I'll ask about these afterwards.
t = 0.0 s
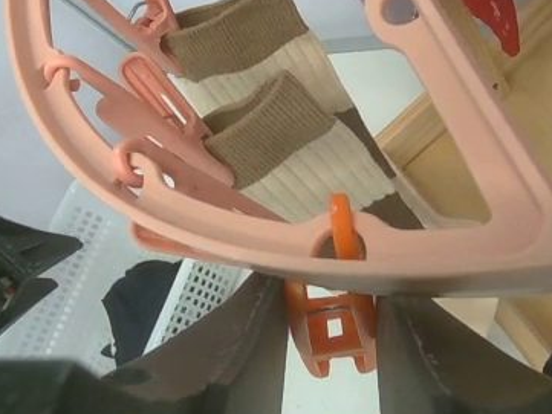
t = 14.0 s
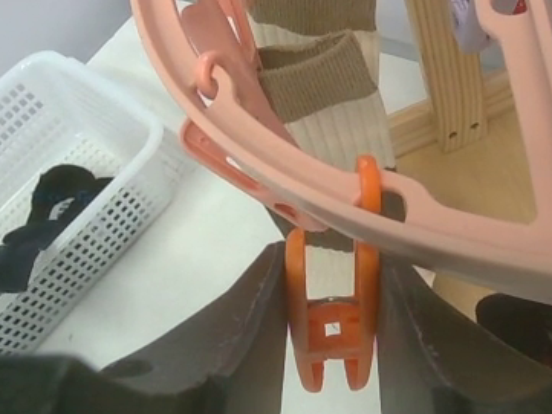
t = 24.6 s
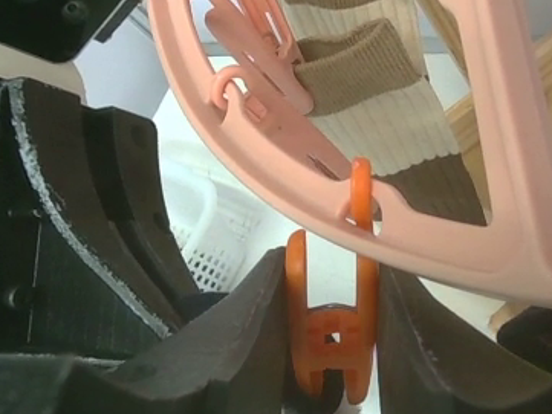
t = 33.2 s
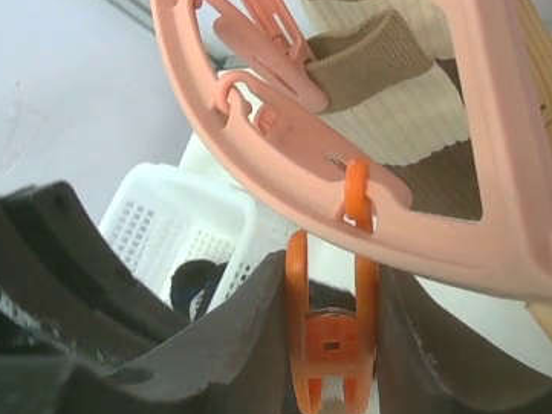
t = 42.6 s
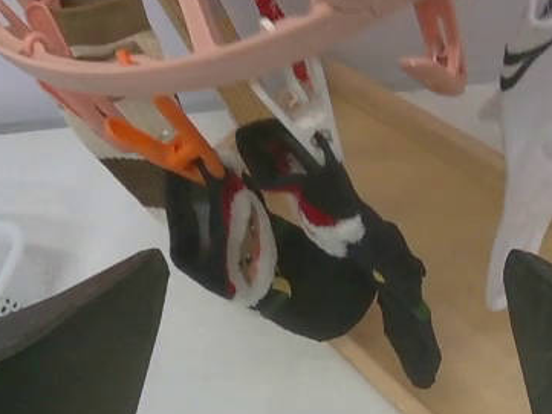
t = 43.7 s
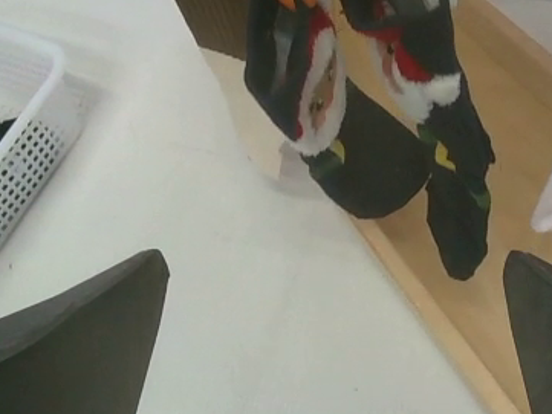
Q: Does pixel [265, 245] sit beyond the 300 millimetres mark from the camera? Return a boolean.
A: true
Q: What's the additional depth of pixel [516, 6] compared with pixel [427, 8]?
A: 388 millimetres
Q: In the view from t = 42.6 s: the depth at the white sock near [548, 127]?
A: 333 millimetres
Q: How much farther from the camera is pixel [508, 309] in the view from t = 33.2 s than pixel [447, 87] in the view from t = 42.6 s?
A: 228 millimetres
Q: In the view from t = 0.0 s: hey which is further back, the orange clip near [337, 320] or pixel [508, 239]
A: the orange clip near [337, 320]
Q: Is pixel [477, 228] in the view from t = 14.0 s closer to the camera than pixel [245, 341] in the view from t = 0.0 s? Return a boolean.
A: false
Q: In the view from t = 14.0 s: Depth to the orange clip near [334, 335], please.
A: 135 millimetres
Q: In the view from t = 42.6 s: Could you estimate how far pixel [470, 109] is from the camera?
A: 647 millimetres
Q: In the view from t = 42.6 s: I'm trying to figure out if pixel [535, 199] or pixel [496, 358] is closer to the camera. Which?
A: pixel [535, 199]
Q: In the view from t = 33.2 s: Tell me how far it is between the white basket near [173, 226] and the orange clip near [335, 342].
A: 671 millimetres
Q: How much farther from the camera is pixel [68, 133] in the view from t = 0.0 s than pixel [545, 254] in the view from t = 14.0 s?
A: 62 millimetres
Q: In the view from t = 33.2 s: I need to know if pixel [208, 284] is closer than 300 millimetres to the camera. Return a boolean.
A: false
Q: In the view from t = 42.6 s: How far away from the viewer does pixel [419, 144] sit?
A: 630 millimetres
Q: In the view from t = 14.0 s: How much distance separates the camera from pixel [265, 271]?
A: 128 millimetres
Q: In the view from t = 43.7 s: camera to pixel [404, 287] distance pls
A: 460 millimetres
